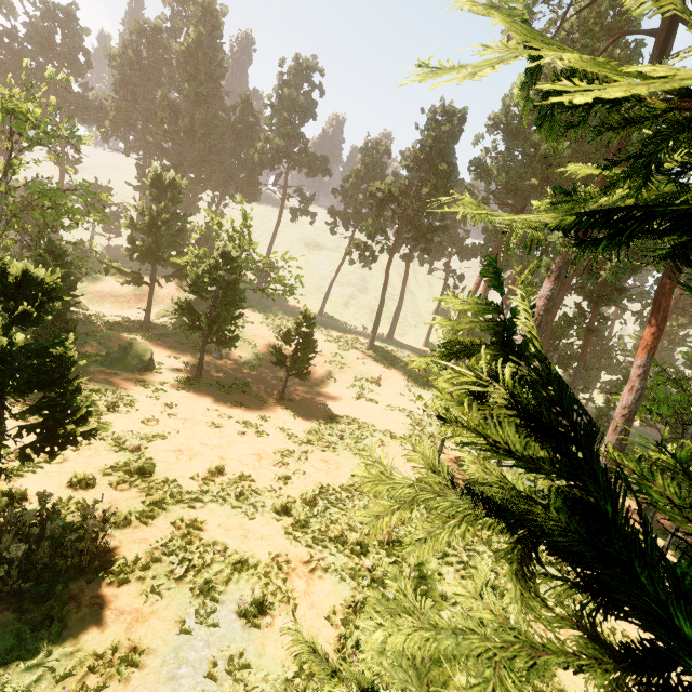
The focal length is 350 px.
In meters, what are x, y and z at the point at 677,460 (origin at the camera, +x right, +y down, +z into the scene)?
(1.71, 0.59, 1.79)

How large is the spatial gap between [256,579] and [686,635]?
9051 millimetres

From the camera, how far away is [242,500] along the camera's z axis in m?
11.1

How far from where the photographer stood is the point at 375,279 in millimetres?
75250

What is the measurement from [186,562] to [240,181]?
49.7m

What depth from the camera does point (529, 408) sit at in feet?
4.88

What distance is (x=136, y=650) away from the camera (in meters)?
6.18

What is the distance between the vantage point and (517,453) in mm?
1499

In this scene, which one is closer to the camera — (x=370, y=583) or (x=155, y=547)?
(x=155, y=547)

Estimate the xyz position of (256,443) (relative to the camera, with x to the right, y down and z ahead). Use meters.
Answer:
(-3.97, 4.36, 15.41)

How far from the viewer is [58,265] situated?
1845cm

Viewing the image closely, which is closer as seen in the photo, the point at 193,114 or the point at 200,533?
the point at 200,533

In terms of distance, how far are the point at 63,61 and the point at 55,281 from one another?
192ft

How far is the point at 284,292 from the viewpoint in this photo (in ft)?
92.0

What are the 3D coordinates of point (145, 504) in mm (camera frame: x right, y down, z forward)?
(-5693, 4496, 9820)

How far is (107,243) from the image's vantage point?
57531 mm

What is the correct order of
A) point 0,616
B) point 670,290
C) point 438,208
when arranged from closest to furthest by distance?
point 0,616, point 670,290, point 438,208

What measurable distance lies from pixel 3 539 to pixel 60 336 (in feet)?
14.2

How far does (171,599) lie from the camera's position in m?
7.27

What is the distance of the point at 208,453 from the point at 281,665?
8.37 meters

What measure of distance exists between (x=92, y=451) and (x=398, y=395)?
19.6 m

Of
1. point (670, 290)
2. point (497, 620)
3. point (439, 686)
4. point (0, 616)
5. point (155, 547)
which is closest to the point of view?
point (497, 620)
